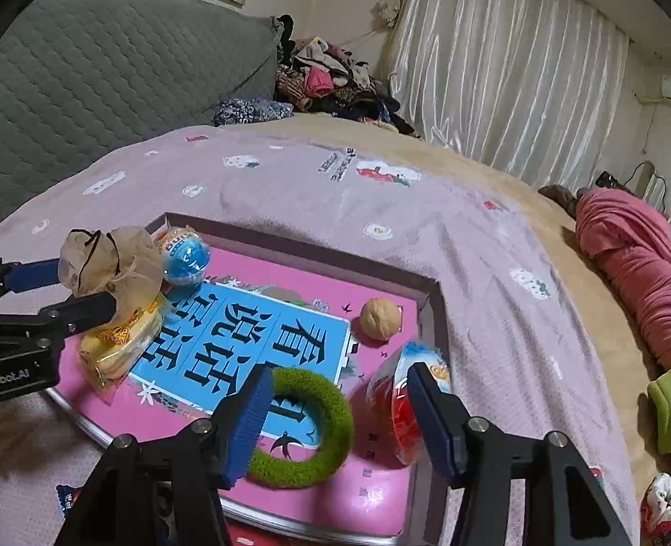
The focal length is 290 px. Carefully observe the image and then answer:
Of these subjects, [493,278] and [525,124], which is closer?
[493,278]

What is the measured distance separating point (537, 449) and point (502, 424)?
0.152 meters

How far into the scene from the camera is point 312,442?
6.10 inches

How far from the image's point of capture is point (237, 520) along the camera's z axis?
4.11 inches

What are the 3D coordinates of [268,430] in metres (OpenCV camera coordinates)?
(-0.043, 0.098, 0.156)

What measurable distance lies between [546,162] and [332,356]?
2840 mm

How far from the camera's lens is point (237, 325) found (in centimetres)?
21.7

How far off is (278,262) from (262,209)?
107 mm

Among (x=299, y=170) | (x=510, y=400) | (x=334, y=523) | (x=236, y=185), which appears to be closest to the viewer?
(x=334, y=523)

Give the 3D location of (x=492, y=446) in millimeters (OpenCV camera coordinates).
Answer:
(42, 45, 57)

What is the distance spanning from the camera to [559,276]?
39.7 centimetres

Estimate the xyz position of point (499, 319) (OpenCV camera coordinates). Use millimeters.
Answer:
(178, 48, 271)

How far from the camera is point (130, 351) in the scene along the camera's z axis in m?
0.161

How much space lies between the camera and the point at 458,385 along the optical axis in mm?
200

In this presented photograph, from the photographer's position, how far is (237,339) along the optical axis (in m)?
0.207

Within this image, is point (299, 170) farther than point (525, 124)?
No

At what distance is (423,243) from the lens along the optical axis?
0.352m

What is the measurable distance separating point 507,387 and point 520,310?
12.2 cm

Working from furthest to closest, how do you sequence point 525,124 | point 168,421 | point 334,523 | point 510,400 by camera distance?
point 525,124
point 510,400
point 168,421
point 334,523

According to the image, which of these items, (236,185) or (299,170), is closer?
(236,185)

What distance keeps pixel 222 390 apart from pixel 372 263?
0.173 m

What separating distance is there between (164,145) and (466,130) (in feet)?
7.296

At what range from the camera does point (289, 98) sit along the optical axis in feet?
4.478
